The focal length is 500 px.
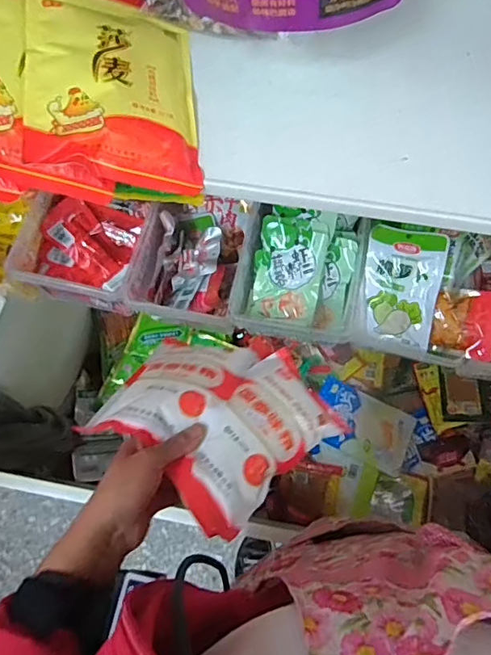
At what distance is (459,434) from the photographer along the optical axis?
1.211 meters

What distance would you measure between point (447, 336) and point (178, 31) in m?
0.466

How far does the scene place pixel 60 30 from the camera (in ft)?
1.402

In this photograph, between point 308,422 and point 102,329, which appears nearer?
point 308,422

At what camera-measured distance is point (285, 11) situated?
1.293ft

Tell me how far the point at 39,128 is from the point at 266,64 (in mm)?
229

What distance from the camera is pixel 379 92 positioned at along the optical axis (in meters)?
0.473

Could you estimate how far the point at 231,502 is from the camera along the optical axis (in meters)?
0.431

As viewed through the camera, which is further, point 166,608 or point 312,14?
point 312,14

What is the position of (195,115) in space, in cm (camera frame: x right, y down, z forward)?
(-4.7, -20.0, 45.4)

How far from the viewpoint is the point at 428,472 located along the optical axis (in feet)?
3.823

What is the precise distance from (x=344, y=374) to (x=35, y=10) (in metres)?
1.046

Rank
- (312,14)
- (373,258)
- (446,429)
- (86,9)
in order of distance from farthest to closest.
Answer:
(446,429), (373,258), (86,9), (312,14)

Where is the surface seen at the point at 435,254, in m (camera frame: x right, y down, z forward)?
(0.236, -0.090, 0.593)

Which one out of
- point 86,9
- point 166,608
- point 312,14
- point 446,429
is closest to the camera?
point 166,608

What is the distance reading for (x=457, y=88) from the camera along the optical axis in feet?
1.513

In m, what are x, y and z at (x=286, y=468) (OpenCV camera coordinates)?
(0.038, 0.126, 0.463)

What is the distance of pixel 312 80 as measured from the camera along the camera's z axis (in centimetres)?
47.9

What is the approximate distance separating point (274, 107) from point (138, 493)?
0.371 metres

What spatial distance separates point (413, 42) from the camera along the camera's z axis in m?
0.473

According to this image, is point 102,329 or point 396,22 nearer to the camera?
point 396,22

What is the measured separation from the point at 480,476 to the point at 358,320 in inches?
29.08

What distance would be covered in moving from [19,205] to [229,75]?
1.335 feet
